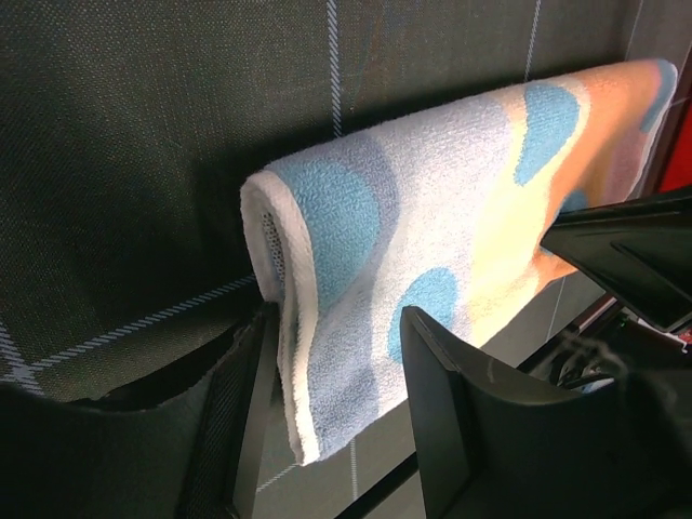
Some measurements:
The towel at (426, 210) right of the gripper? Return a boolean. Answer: true
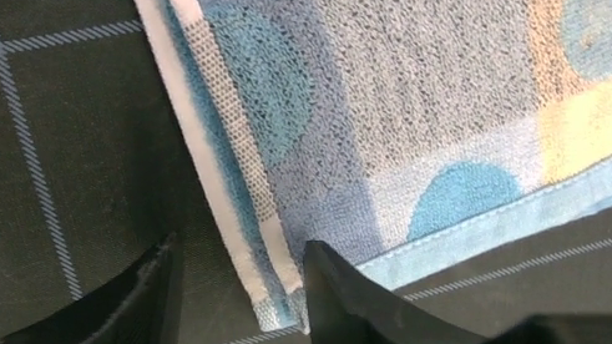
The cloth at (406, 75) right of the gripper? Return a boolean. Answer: true
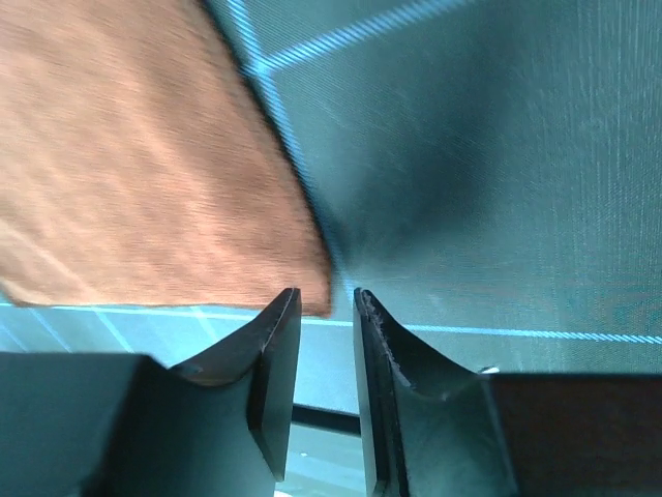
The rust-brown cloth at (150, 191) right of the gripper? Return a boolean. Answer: false
